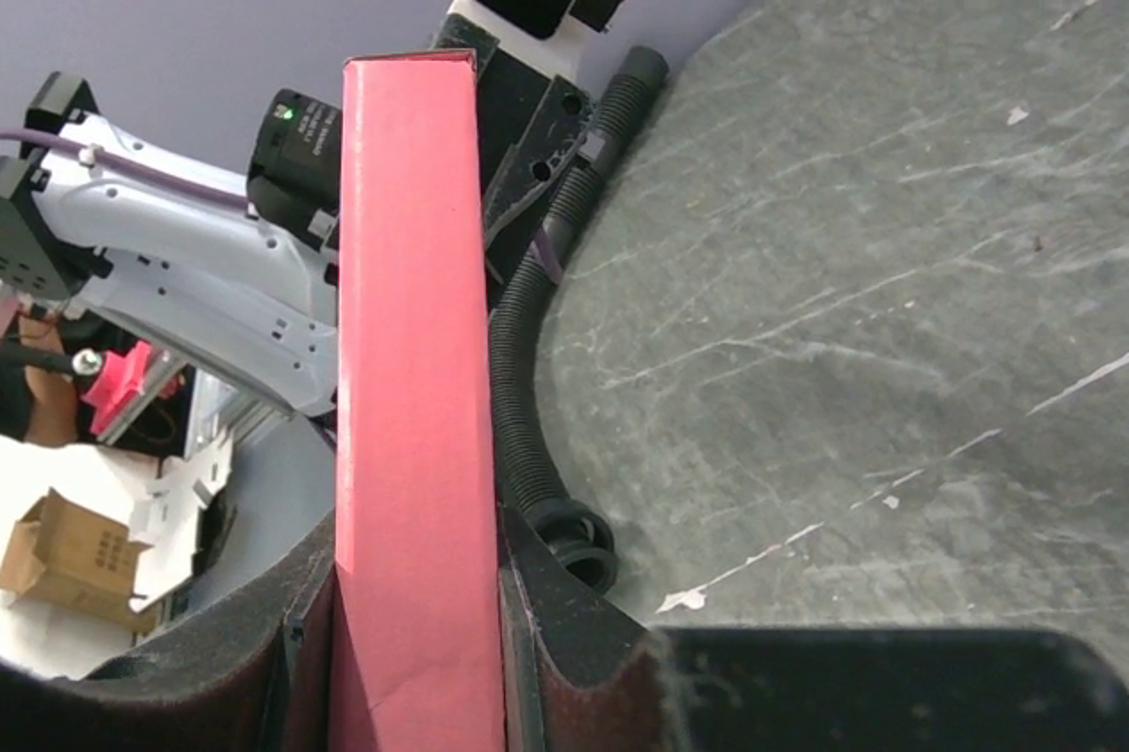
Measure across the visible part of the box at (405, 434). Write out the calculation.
Physical size ≈ 2.3 cm
Edges: (336, 434), (490, 434)
Apparent size = 490 - 336 = 154 px
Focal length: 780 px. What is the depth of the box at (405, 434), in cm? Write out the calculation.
Depth = focal length · physical size / apparent size = 780 · 2.3 / 154 = 11.6 cm
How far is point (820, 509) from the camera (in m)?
0.446
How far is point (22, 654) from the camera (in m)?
2.583
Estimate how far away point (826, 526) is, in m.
0.439
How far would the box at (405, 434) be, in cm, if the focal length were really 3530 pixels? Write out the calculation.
Depth = focal length · physical size / apparent size = 3530 · 2.3 / 154 = 52.7 cm
